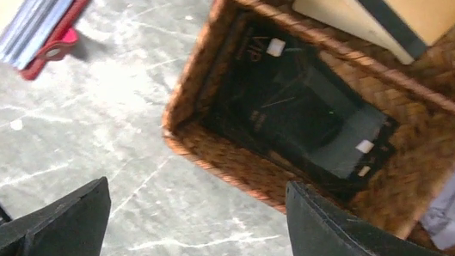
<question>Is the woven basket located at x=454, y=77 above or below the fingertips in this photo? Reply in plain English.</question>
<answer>The woven basket located at x=454, y=77 appears above the fingertips in the photo.</answer>
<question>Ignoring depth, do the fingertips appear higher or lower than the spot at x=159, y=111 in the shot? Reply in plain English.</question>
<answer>In the shot, the fingertips appear lower than the spot at x=159, y=111.</answer>
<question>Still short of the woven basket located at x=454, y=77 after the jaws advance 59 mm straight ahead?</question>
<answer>Yes</answer>
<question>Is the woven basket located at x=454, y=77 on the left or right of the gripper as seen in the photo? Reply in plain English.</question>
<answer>For the woven basket located at x=454, y=77, it's right.</answer>
